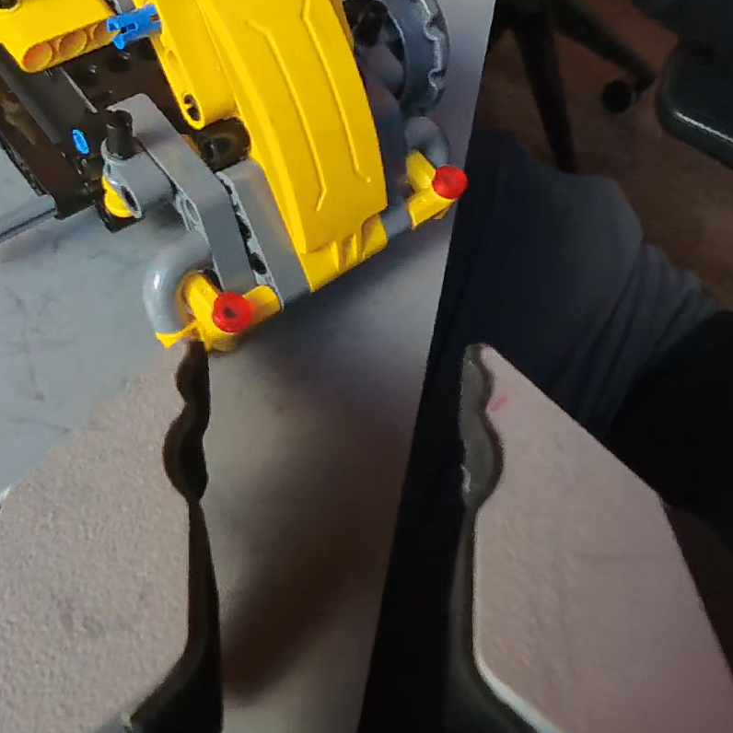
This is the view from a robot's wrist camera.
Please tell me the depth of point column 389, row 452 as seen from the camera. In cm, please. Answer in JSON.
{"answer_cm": 17.4}
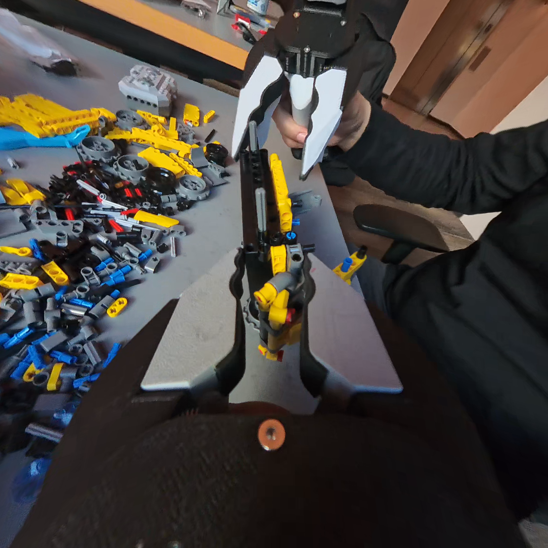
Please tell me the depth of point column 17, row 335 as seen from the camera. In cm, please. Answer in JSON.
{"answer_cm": 14.0}
